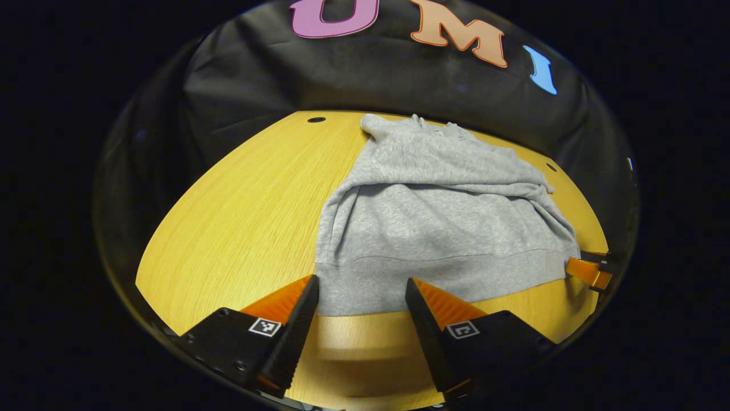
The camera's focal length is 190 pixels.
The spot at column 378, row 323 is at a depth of 4.8 inches.
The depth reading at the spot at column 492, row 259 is 6.2 inches.
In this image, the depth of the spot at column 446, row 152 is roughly 8.9 inches.
